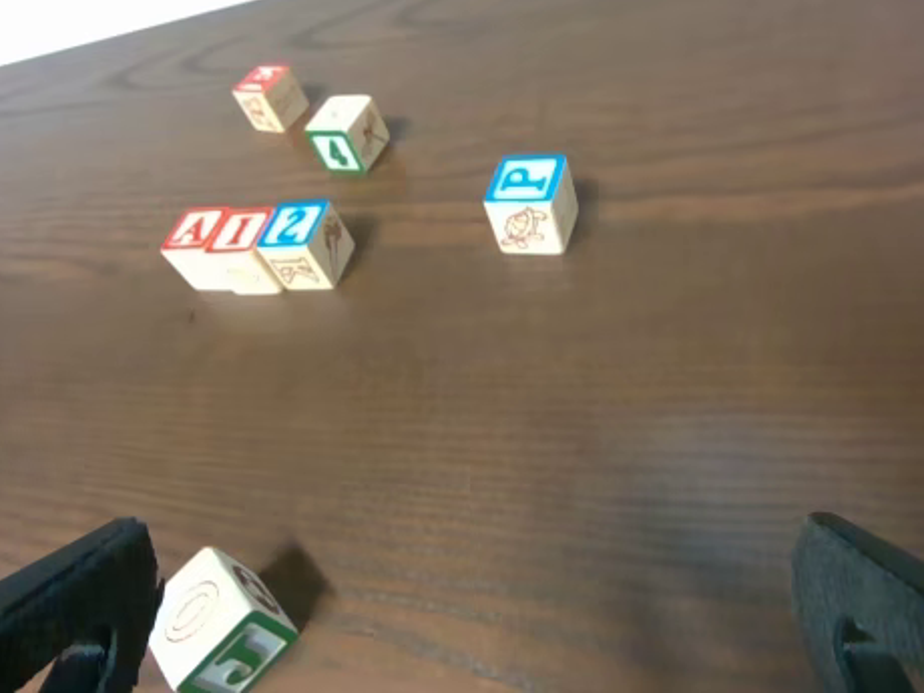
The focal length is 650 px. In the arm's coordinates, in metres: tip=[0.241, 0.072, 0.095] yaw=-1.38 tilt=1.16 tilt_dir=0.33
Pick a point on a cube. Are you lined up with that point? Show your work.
Cube: at (346, 131)
Where the gripper would land if it went straight down: below the image
Error right in the image ~ -0.090 m
Error up in the image ~ 0.265 m
Image right, in the arm's axes = (cos(yaw), sin(yaw)) = (cos(-1.38), sin(-1.38)) = (0.190, -0.982)
Image up, in the arm's axes = (-sin(yaw), cos(yaw)) = (0.982, 0.190)
Move = error right * image right + error up * image up = -0.090 * (0.190, -0.982) + 0.265 * (0.982, 0.190) = (0.243, 0.139) m
Target = tip + move = (0.241, 0.072) + (0.243, 0.139) = (0.484, 0.211) m
Length of the move = sqrt(0.243**2 + 0.139**2) = 0.280 m
Lined up (within 0.02 m)? 0.280 >= 0.02, so no
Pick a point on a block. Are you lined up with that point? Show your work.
Block: at (531, 201)
Where the gripper would land if it went straight down: below the image
Error right in the image ~ 0.002 m
Error up in the image ~ 0.174 m
Image right, in the arm's axes = (cos(yaw), sin(yaw)) = (cos(-1.38), sin(-1.38)) = (0.190, -0.982)
Image up, in the arm's axes = (-sin(yaw), cos(yaw)) = (0.982, 0.190)
Move = error right * image right + error up * image up = 0.002 * (0.190, -0.982) + 0.174 * (0.982, 0.190) = (0.171, 0.031) m
Target = tip + move = (0.241, 0.072) + (0.171, 0.031) = (0.412, 0.103) m
Length of the move = sqrt(0.171**2 + 0.031**2) = 0.174 m
Lined up (within 0.02 m)? 0.174 >= 0.02, so no
